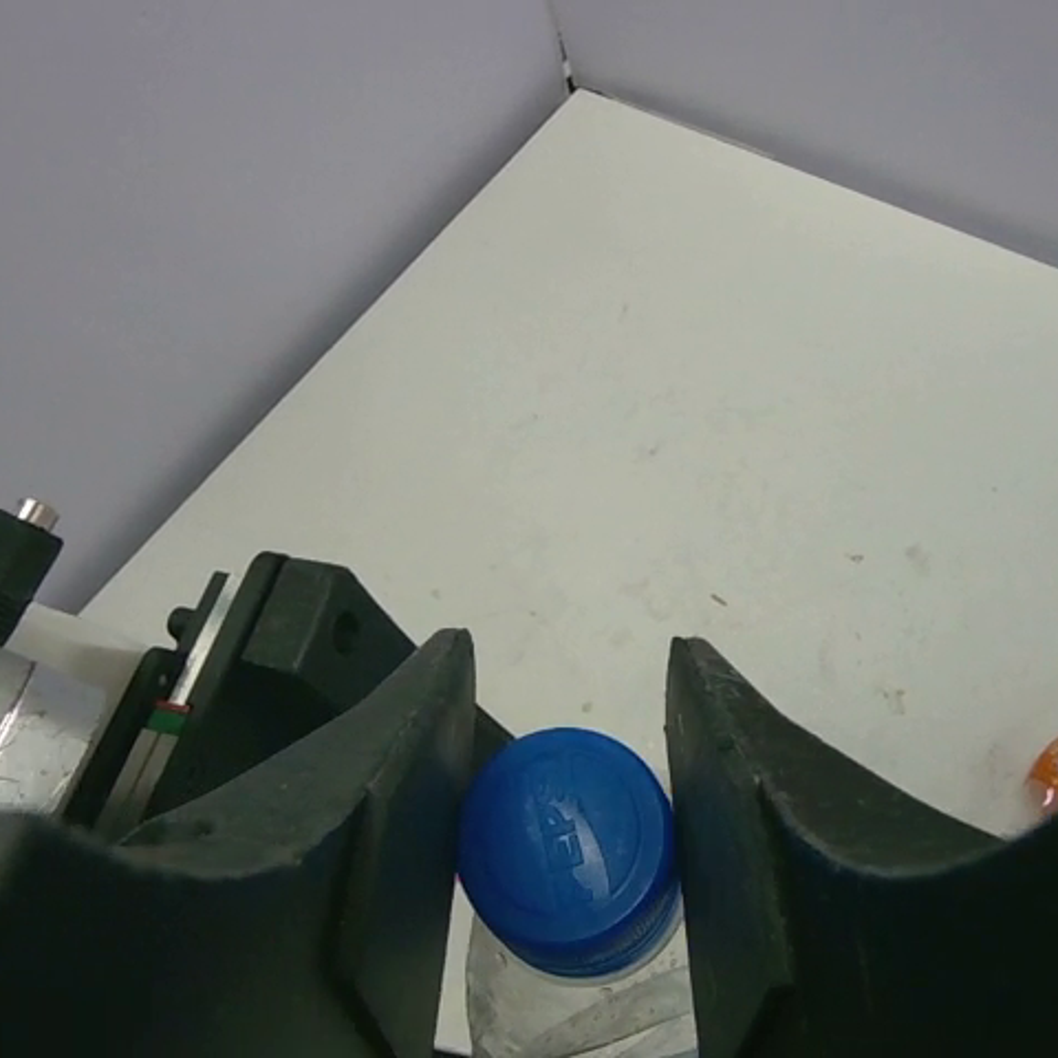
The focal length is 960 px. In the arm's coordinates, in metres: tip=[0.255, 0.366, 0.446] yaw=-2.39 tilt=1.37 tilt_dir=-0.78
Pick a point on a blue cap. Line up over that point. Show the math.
Blue cap: pixel (565, 821)
Going straight down, the gripper lands at: (726, 927)
Gap right in the image ≈ 0.004 m
Gap up in the image ≈ -0.031 m (measured in the arm's xy plane; from this camera angle, the point appears above the landing spot)
Image right, in the arm's axes = (cos(yaw), sin(yaw)) = (cos(-2.39), sin(-2.39)) = (-0.731, -0.683)
Image up, in the arm's axes = (-sin(yaw), cos(yaw)) = (0.683, -0.731)
Move = gap right × image right + gap up × image up = 0.004 × (-0.731, -0.683) + (-0.031) × (0.683, -0.731) = (-0.024, 0.020) m
Target = tip + move = (0.255, 0.366) + (-0.024, 0.020) = (0.231, 0.386) m
Length of the move = √((-0.024)² + 0.020²) = 0.031 m
Lined up already (within 0.02 m)? 0.031 ≥ 0.02, so no
